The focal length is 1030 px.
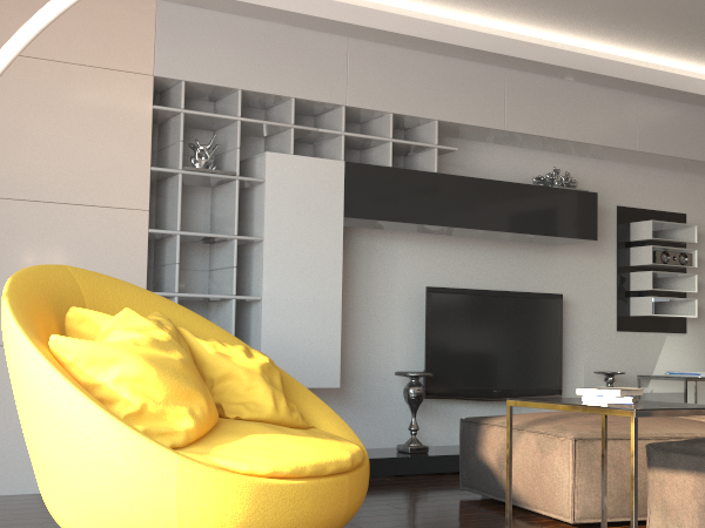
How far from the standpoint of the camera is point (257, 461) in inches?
120

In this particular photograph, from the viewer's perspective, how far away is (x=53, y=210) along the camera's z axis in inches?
198

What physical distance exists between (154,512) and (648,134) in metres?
5.21

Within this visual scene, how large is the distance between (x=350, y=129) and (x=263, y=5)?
3.72 feet

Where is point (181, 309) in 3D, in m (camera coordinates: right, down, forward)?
(-0.69, 0.18, 4.20)

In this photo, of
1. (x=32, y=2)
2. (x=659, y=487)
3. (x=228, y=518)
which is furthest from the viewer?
(x=32, y=2)

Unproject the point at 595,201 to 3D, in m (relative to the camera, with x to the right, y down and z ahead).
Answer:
(1.60, -0.41, 6.80)

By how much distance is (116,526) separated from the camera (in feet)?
9.51

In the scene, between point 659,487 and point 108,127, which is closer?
point 659,487

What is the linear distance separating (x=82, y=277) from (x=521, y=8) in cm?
327

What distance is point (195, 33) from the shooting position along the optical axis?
5463 mm

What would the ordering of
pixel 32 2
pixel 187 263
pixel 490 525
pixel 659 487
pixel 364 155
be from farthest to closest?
pixel 364 155, pixel 187 263, pixel 32 2, pixel 490 525, pixel 659 487

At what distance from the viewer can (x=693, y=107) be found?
24.0 ft

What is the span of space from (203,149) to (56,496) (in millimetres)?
2821

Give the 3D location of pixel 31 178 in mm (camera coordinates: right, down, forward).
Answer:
(-1542, -409, 4997)

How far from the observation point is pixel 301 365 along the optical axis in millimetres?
5654

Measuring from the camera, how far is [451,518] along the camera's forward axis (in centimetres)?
443

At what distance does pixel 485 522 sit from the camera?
4.33 metres

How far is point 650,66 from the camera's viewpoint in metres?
6.99

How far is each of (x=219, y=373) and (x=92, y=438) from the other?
37.8 inches

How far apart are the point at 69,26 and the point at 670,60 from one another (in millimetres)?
3955

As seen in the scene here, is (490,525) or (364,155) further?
(364,155)

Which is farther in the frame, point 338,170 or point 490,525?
point 338,170
